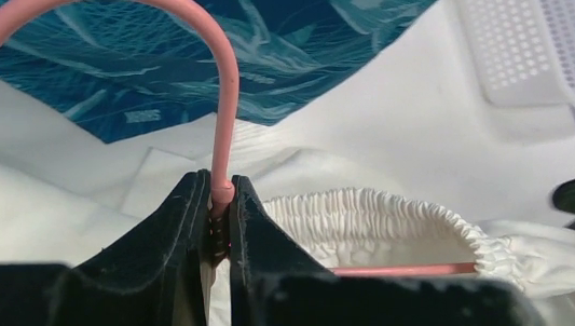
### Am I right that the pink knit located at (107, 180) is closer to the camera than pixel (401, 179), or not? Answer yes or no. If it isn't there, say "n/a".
n/a

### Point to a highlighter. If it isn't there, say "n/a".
n/a

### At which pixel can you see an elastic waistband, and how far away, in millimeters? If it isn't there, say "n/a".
(378, 212), 207mm

